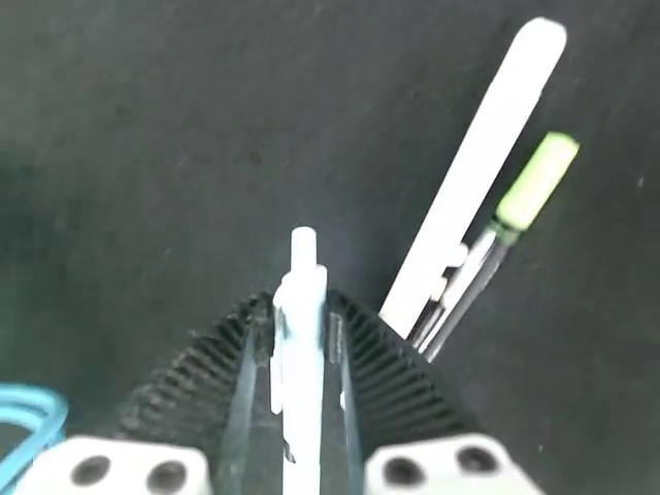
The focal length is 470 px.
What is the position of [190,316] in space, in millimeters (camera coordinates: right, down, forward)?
(-49, 27, 172)

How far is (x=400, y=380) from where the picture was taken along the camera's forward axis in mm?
96

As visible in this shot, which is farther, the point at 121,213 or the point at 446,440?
the point at 121,213

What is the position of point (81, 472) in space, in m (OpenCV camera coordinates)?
(-0.038, 0.036, 0.073)

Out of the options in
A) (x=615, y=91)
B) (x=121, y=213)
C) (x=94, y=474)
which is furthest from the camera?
(x=121, y=213)

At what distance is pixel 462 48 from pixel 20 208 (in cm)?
14.4

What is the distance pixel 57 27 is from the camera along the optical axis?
12.4cm

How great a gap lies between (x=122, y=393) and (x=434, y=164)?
156mm

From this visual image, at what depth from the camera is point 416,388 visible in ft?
0.31

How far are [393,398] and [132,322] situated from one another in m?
0.12

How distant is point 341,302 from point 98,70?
3.62 inches

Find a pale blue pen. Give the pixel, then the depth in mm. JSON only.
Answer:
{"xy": [300, 294], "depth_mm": 119}

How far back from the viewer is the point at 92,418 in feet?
0.67

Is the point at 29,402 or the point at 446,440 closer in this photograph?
the point at 446,440

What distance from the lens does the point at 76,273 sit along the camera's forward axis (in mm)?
165

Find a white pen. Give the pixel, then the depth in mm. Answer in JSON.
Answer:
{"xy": [480, 155], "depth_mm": 126}

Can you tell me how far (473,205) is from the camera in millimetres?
133

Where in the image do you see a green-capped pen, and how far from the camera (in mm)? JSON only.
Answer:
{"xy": [521, 201], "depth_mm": 132}

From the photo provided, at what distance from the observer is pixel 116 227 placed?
6.09 inches

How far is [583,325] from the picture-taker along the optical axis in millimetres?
161
